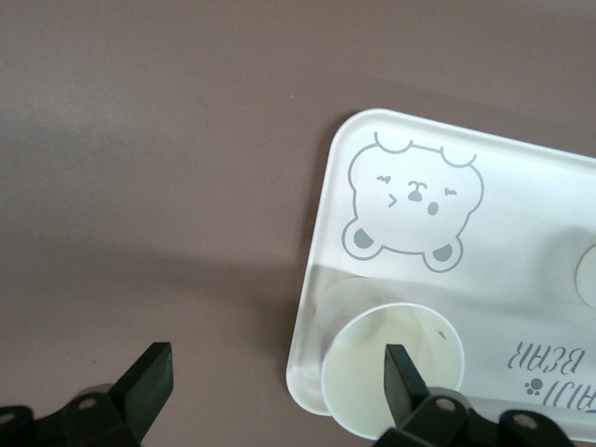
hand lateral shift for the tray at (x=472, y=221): Right: 13.8 centimetres
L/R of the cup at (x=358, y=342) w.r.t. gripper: Right
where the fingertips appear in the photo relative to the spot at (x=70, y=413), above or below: Above
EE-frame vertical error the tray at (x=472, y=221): Up: 5.8 centimetres
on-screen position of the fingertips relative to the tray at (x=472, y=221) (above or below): Below
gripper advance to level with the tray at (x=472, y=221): 10.9 centimetres
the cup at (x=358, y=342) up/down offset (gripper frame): Down: 3.0 centimetres
